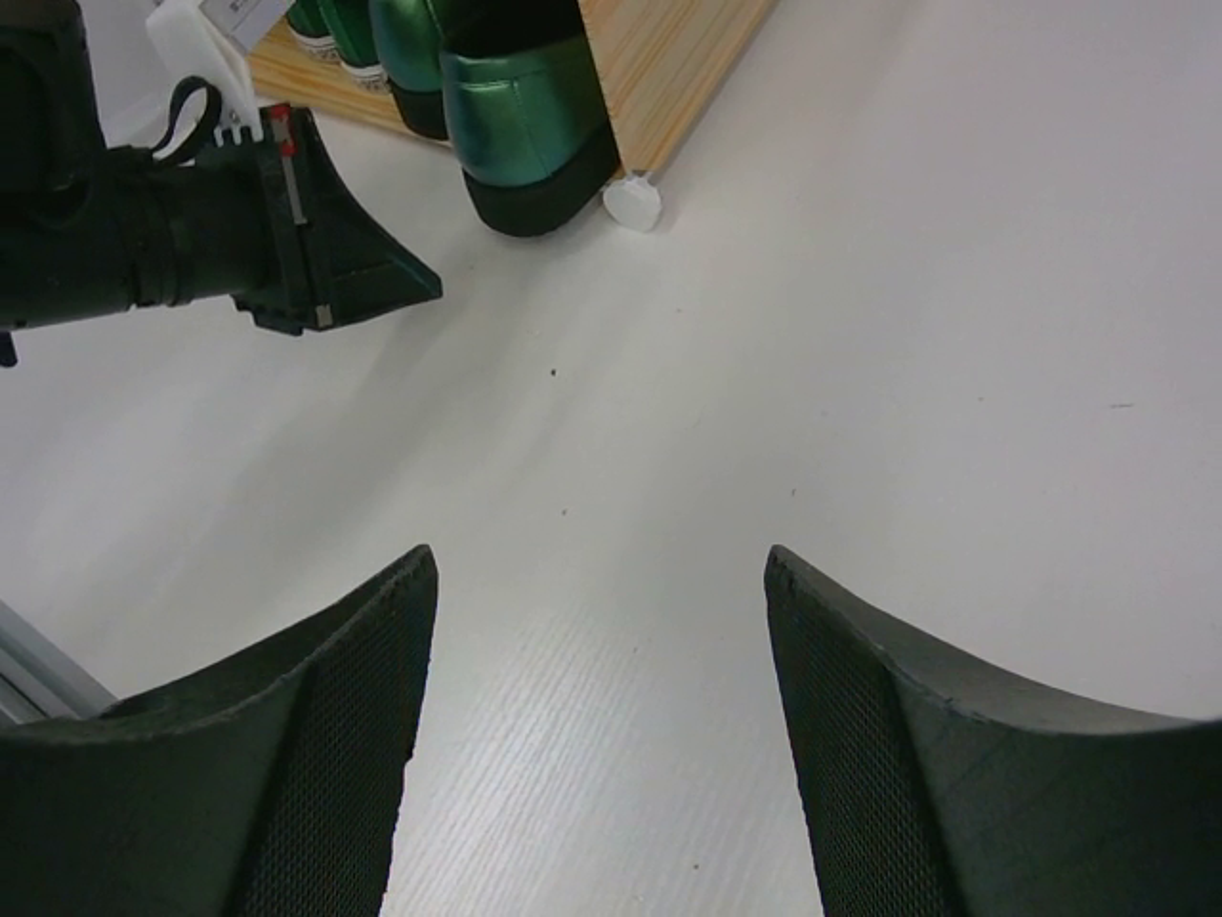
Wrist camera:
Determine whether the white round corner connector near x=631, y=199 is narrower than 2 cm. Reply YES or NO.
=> NO
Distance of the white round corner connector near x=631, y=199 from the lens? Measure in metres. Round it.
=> 0.45 m
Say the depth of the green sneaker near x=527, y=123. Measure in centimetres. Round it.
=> 41 cm
